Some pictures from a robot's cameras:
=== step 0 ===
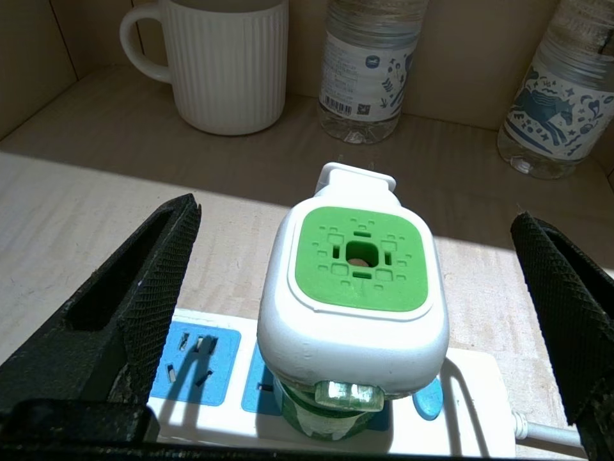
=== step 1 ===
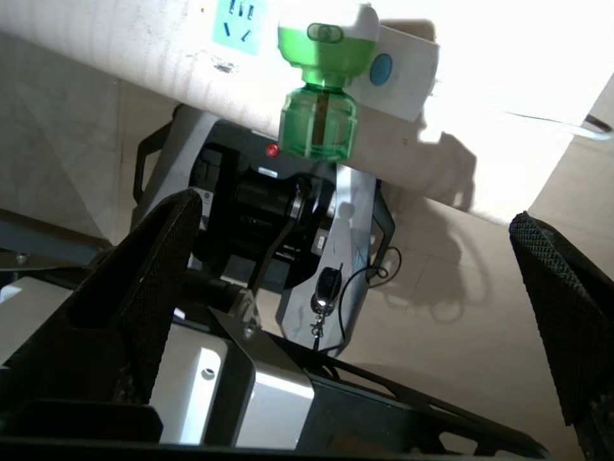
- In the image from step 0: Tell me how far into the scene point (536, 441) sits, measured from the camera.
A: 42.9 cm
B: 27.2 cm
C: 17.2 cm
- C
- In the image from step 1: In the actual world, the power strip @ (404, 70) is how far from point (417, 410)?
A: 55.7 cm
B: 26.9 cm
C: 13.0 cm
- B
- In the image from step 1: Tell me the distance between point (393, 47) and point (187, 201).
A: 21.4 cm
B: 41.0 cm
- A
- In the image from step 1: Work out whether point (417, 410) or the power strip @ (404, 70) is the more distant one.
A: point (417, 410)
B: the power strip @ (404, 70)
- A
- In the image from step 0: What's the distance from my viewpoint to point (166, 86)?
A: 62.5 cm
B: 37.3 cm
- B
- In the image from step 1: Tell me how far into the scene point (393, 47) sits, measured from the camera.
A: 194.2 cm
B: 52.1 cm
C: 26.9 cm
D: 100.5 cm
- C
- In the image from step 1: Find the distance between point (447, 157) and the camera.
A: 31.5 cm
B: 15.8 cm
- A
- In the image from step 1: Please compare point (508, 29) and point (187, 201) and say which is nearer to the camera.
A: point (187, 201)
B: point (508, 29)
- A
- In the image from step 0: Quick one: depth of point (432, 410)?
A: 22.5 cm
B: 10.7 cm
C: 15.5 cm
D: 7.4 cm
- C
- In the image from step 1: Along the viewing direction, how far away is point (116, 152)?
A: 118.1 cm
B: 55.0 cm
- A
